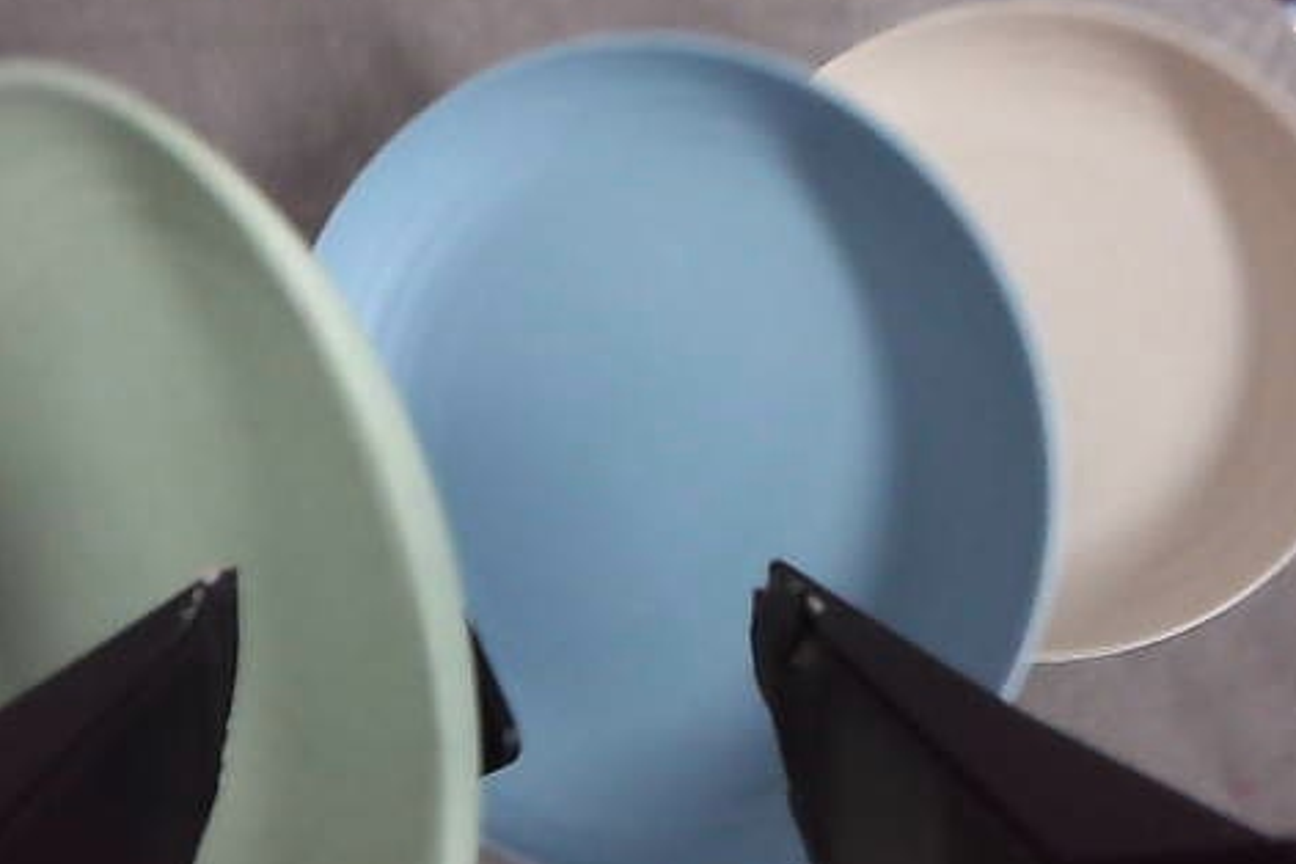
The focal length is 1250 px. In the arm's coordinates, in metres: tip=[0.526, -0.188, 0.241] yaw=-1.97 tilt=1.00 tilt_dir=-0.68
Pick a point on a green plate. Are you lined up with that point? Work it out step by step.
Green plate: at (67, 438)
Where the gripper would land if it went straight down: (345, 751)
Gap right in the picture ≈ -0.044 m
Gap up in the picture ≈ 0.069 m
Picture right, in the arm's axes = (cos(yaw), sin(yaw)) = (cos(-1.97), sin(-1.97)) = (-0.389, -0.921)
Picture up, in the arm's axes = (-sin(yaw), cos(yaw)) = (0.921, -0.389)
Move = gap right × picture right + gap up × picture up = -0.044 × (-0.389, -0.921) + 0.069 × (0.921, -0.389) = (0.081, 0.014) m
Target = tip + move = (0.526, -0.188) + (0.081, 0.014) = (0.607, -0.174) m
Length of the move = √(0.081² + 0.014²) = 0.082 m
Lined up (within 0.02 m)? 0.082 ≥ 0.02, so no
